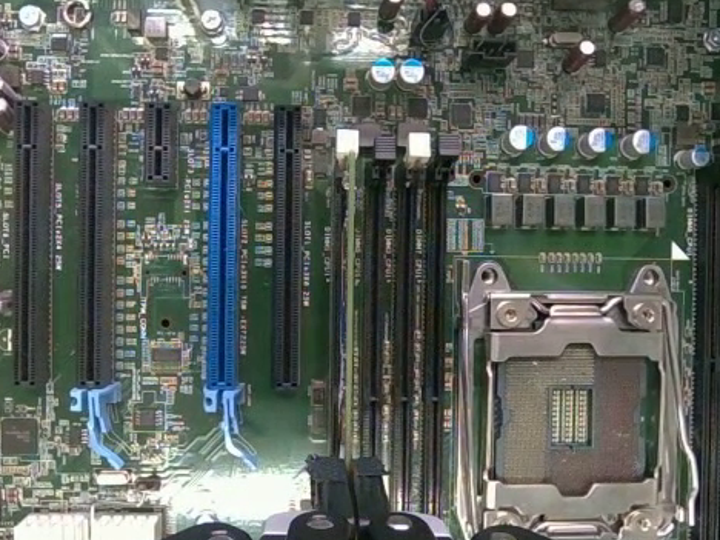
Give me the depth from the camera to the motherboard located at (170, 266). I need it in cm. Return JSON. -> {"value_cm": 19.6}
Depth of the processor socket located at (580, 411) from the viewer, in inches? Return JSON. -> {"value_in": 8.1}
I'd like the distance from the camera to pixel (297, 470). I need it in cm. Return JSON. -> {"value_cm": 19.9}
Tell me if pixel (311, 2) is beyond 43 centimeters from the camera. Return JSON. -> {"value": false}
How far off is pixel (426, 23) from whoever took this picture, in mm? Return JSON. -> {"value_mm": 197}
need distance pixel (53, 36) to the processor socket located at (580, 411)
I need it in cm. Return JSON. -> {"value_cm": 21.4}
